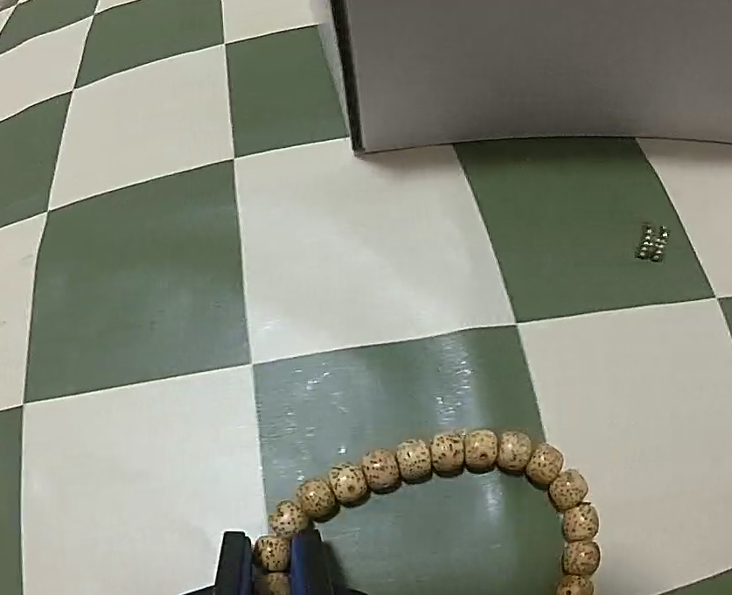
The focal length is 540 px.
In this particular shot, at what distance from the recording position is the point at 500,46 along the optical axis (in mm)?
140

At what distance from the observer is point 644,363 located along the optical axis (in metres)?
0.135

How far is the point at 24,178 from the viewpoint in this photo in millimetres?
181

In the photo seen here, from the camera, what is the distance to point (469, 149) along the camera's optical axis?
0.172 metres

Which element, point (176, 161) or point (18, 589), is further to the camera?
point (176, 161)

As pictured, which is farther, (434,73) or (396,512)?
(434,73)

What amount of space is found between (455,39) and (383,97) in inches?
1.12

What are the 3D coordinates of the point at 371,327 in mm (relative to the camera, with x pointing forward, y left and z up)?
(141, -1, -8)

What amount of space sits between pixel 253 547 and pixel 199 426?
0.034m

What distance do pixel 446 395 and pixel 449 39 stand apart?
0.313 ft

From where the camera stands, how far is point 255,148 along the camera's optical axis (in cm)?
17.6

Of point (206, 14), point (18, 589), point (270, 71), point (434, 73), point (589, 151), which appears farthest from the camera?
point (206, 14)

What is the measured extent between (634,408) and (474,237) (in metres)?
0.065

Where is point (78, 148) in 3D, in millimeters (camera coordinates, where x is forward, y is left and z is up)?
(185, 109, 64)

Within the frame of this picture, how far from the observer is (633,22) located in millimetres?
131

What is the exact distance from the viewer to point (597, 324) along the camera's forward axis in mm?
141

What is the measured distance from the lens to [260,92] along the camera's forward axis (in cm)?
19.1

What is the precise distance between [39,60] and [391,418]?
254 mm

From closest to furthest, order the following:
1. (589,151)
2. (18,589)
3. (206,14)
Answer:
(18,589)
(589,151)
(206,14)

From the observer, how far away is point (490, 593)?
108 millimetres

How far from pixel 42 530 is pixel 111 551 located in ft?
0.076

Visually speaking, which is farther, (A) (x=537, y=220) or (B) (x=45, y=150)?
(B) (x=45, y=150)

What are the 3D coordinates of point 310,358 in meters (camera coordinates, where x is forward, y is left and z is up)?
(0.137, 0.014, -0.016)
